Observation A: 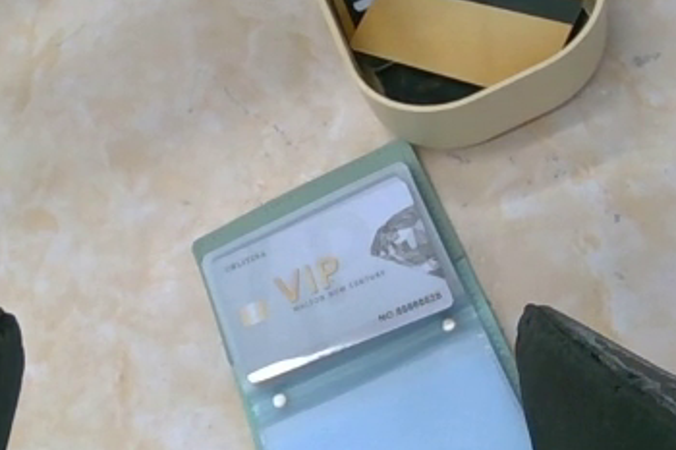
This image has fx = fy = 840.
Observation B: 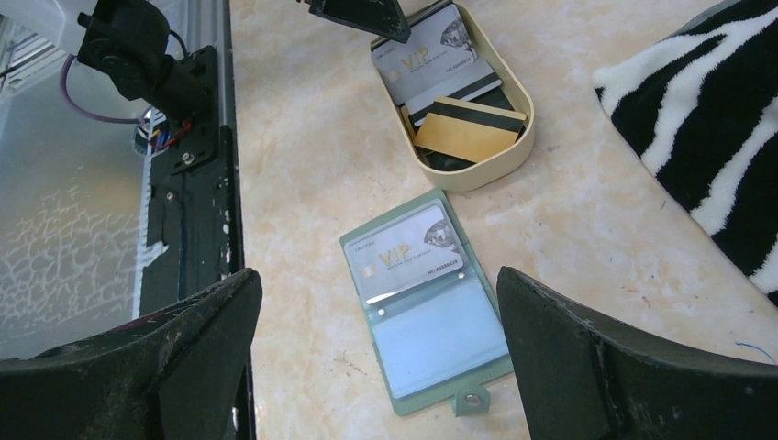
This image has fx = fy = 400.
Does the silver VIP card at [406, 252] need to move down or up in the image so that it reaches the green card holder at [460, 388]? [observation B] down
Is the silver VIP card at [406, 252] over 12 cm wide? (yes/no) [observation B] No.
